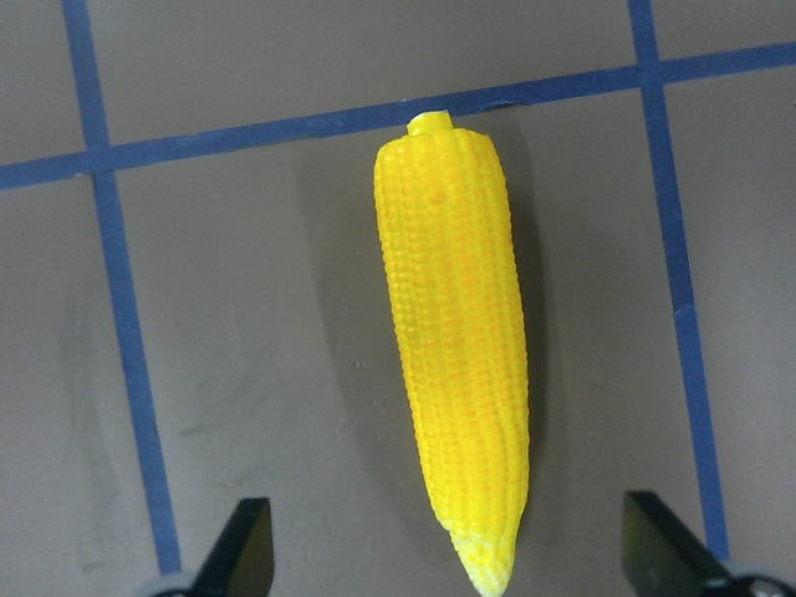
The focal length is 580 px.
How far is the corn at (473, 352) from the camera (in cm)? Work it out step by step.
Real size ≈ 4.5 cm
Opposite edges: (402, 362), (524, 346)
Apparent size = √((524 − 402)² + (362 − 346)²) = 123 px
Distance from the camera = focal length × real size ÷ apparent size = 580 × 4.5 ÷ 123 = 21.2 cm
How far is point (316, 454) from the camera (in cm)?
24.5
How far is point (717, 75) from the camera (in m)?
0.242
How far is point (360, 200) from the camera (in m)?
0.241
